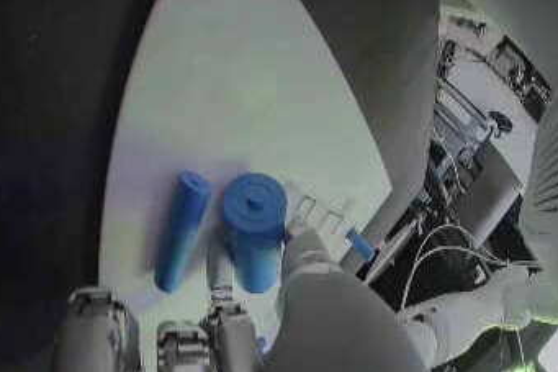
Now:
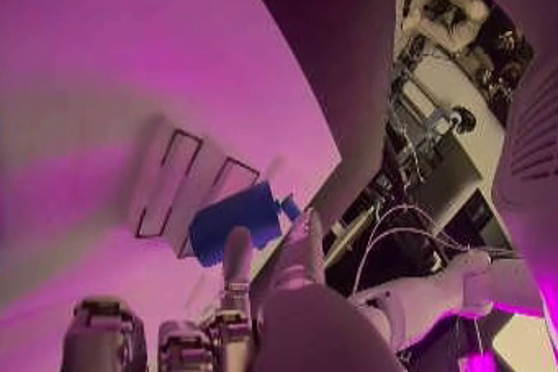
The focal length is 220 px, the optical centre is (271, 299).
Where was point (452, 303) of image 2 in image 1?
[493, 317]
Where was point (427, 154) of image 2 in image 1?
[467, 164]
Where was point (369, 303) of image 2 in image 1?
[415, 319]
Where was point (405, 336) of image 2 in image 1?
[449, 350]
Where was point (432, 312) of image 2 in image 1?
[475, 326]
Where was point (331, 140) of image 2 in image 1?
[386, 176]
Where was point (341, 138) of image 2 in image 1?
[393, 173]
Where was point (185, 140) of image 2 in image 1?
[304, 200]
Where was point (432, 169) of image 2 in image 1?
[472, 179]
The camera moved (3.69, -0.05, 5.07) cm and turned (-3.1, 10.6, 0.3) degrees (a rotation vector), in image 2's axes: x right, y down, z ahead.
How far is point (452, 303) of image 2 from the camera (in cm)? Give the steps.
Match in image 1: (493, 317)
Lens distortion: too large to triangulate
Depth by eye ≈ 36.5 cm
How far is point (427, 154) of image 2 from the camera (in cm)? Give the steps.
Match in image 1: (467, 164)
Lens distortion: too large to triangulate
Depth by eye ≈ 111.3 cm
